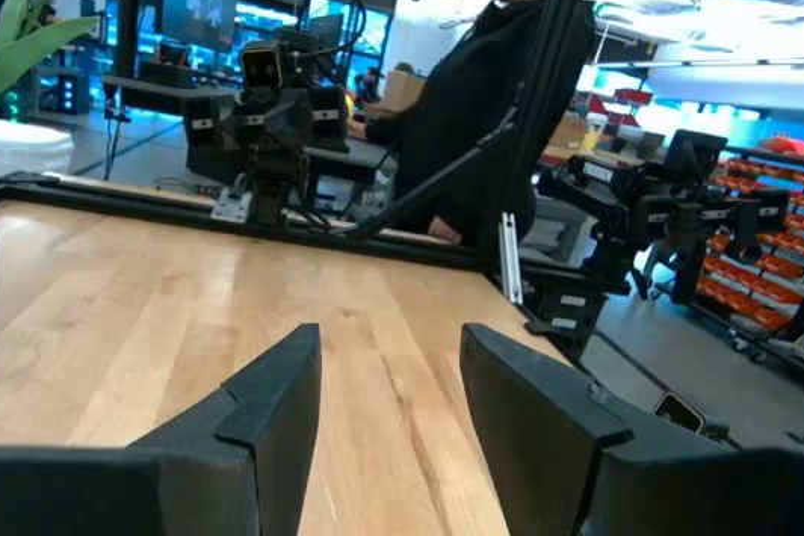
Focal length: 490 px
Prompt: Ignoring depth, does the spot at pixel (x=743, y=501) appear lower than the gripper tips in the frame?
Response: yes

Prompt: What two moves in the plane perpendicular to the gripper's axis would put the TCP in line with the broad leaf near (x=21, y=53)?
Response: 22.5cm left, 8.0cm up

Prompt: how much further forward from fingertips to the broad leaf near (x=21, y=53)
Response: 25.0cm

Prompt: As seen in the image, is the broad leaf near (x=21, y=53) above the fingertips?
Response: yes

